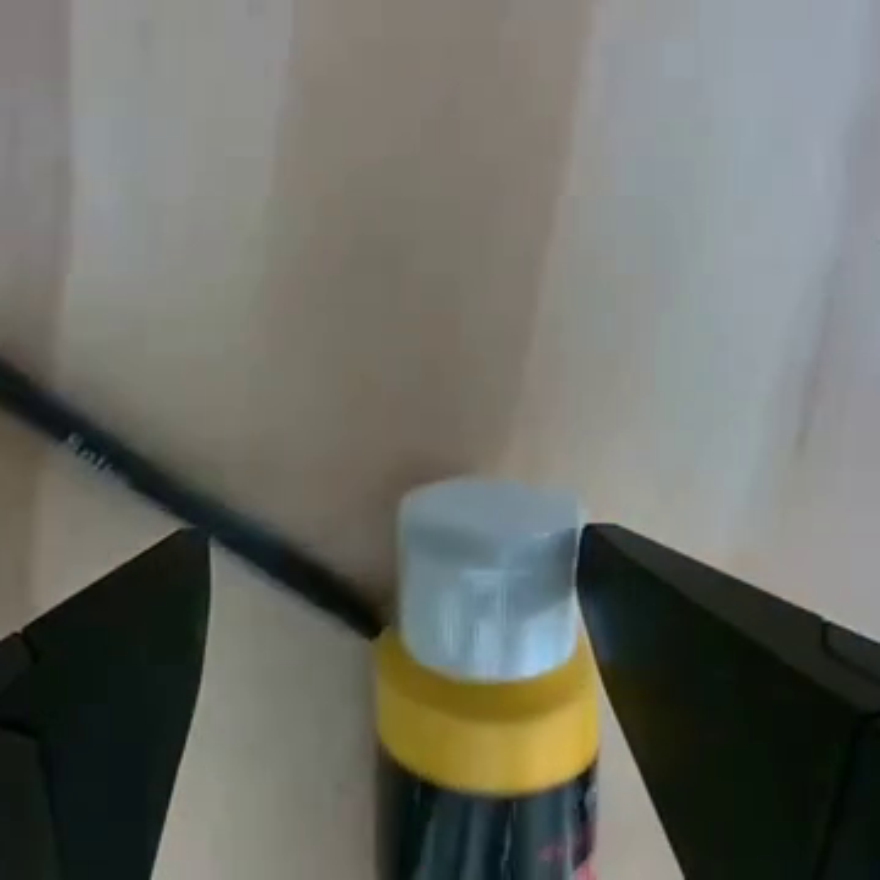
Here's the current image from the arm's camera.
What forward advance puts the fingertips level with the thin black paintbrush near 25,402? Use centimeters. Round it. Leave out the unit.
2

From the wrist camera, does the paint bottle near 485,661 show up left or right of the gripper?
right

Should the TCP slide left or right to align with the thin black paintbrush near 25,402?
left

